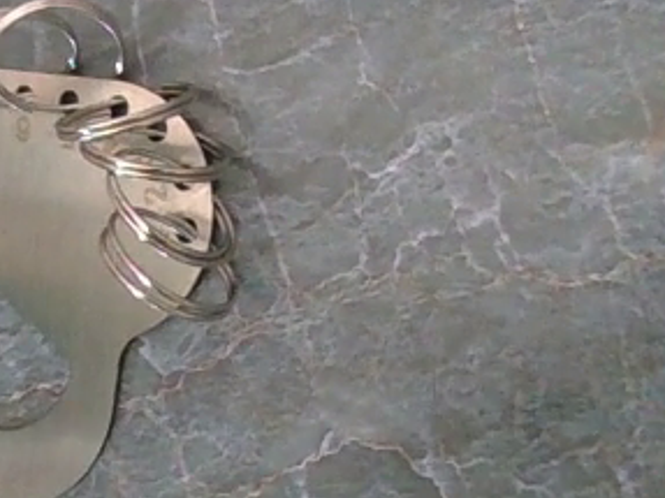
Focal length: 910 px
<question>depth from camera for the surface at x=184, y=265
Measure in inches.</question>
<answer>about 5.8 in</answer>
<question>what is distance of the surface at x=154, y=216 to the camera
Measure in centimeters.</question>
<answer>about 14.8 cm</answer>
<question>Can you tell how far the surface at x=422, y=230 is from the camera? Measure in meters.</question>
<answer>about 0.134 m</answer>
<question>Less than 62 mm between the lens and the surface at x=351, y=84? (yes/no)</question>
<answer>no</answer>
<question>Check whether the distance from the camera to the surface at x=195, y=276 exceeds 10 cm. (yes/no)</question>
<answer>yes</answer>
